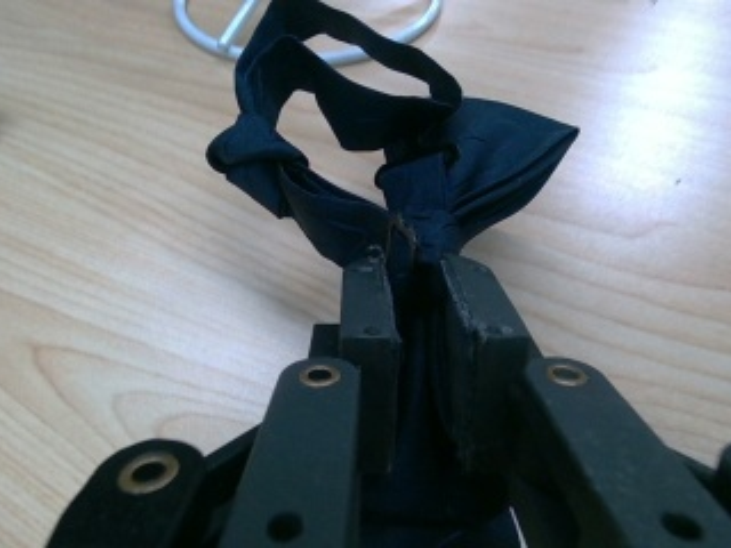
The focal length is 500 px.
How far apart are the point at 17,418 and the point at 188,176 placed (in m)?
0.092

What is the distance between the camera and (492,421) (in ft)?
0.256

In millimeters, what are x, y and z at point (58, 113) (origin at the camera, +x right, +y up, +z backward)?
(-126, 66, -204)

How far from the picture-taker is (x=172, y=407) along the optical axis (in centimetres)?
13.0

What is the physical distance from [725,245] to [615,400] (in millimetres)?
128

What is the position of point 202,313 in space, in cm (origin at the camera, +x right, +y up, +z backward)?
(-4.8, -1.2, -14.6)

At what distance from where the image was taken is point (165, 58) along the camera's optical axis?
22.6cm

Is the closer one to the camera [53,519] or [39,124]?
[53,519]

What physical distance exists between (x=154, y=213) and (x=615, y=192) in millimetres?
160

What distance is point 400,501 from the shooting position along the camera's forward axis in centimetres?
8.8

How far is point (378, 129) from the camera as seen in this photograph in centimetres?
13.8

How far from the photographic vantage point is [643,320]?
5.62 inches

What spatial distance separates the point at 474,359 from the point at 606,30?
22.6 cm

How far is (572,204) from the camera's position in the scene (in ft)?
0.556

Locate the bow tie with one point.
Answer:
[489,147]

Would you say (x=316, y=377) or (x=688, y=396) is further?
(x=688, y=396)

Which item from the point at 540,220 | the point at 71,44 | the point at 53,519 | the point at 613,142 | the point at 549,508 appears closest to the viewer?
the point at 549,508

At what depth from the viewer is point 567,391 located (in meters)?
0.067
